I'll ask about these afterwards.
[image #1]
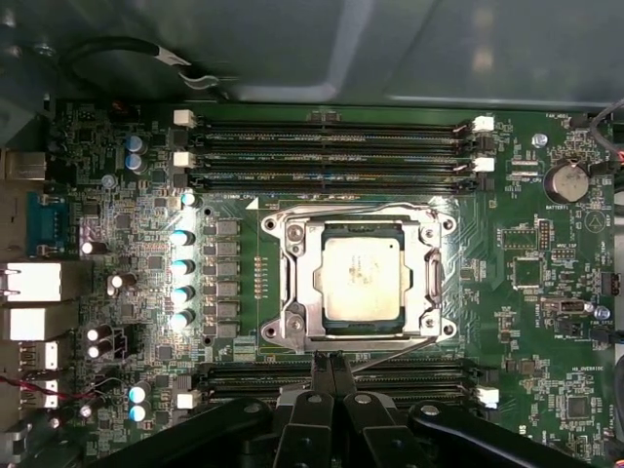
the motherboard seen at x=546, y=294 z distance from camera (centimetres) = 21.2
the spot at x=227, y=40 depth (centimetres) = 15.2
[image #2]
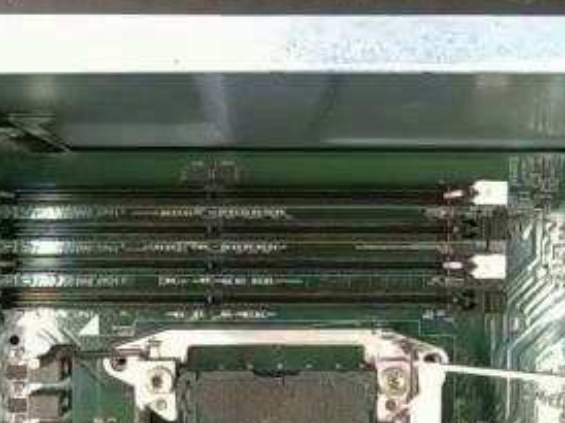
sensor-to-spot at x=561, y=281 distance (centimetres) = 25.0
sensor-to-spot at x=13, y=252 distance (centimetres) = 24.1
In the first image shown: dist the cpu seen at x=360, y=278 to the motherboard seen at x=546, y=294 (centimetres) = 10.7
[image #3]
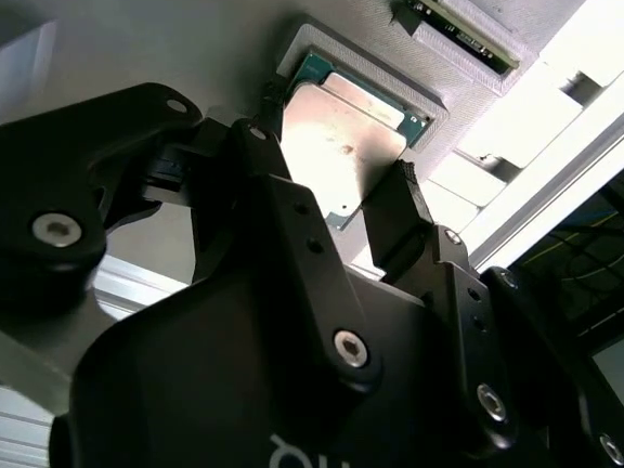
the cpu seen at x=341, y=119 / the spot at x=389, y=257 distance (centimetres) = 4.8
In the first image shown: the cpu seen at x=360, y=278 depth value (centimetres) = 19.8
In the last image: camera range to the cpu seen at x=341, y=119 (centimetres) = 14.2
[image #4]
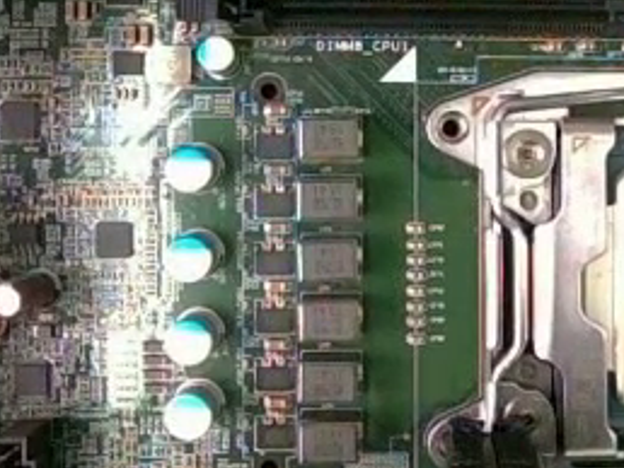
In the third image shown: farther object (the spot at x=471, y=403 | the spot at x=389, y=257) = spot at x=389, y=257
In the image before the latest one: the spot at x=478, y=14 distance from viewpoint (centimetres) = 11.2
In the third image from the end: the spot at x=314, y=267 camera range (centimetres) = 24.6
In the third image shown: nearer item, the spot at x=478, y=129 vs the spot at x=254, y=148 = spot at x=254, y=148
